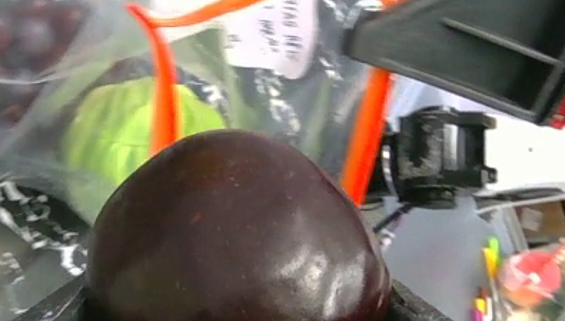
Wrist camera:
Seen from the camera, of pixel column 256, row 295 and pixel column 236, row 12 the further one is pixel column 236, row 12.
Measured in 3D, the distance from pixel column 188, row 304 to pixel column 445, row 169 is 45.6 centimeters.
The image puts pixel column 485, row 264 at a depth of 91.3 centimeters.
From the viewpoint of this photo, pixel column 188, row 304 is 10.1 centimeters away.
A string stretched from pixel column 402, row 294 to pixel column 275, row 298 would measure 3.4 centimeters.
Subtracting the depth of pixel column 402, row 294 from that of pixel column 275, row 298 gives -2.3 centimeters.
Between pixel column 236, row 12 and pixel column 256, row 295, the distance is 14.3 centimeters.
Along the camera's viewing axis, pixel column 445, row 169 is 53.0 centimeters out.
